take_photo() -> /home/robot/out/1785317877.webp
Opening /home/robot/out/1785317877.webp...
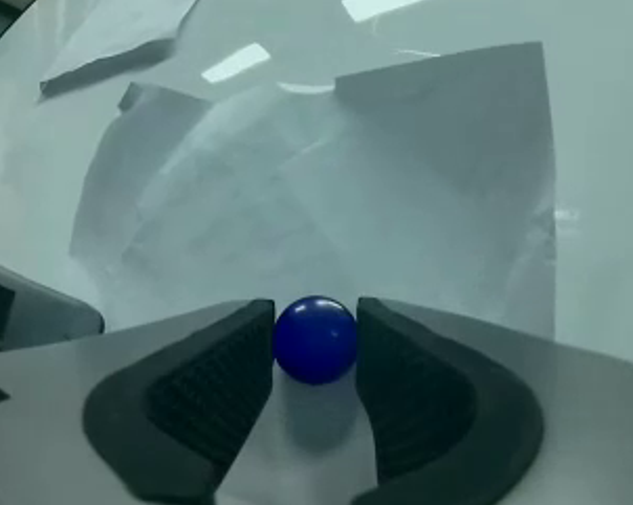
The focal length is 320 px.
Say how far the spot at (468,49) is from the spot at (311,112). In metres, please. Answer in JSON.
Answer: {"result_m": 0.101}
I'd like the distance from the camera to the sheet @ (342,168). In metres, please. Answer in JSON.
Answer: {"result_m": 0.143}
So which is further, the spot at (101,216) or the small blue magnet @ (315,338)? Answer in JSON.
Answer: {"result": "spot at (101,216)"}
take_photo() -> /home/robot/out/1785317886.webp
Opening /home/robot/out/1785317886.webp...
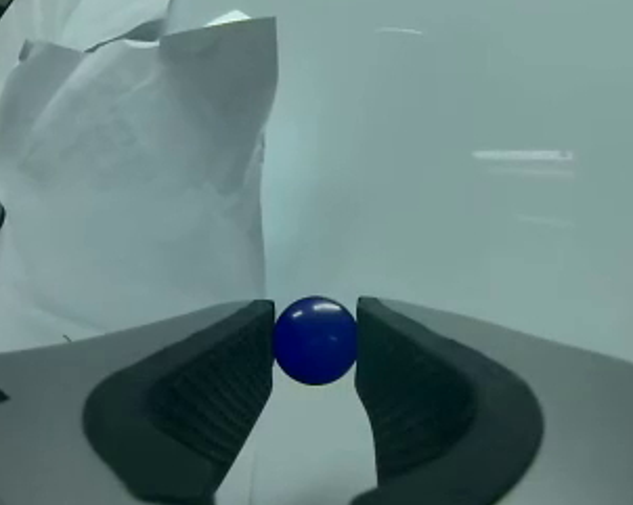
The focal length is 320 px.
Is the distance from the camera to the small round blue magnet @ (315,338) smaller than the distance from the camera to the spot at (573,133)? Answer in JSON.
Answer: {"result": true}
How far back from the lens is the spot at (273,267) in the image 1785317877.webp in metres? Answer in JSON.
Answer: {"result_m": 0.140}
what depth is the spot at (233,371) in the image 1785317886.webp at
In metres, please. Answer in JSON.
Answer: {"result_m": 0.092}
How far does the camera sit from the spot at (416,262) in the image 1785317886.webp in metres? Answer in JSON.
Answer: {"result_m": 0.156}
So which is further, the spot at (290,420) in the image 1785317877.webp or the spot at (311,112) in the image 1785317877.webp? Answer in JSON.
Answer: {"result": "spot at (311,112) in the image 1785317877.webp"}
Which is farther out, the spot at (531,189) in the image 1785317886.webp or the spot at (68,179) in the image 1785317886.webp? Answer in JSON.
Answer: {"result": "spot at (68,179) in the image 1785317886.webp"}
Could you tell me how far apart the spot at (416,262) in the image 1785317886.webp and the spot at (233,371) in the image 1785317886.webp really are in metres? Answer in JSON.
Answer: {"result_m": 0.100}
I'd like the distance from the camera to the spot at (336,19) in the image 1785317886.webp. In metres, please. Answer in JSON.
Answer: {"result_m": 0.179}
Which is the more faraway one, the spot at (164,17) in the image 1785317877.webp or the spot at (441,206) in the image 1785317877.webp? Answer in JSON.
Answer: {"result": "spot at (164,17) in the image 1785317877.webp"}
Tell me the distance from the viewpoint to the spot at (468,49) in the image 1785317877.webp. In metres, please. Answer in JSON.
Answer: {"result_m": 0.144}
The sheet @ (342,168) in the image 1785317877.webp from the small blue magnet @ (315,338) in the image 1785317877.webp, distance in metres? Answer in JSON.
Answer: {"result_m": 0.074}
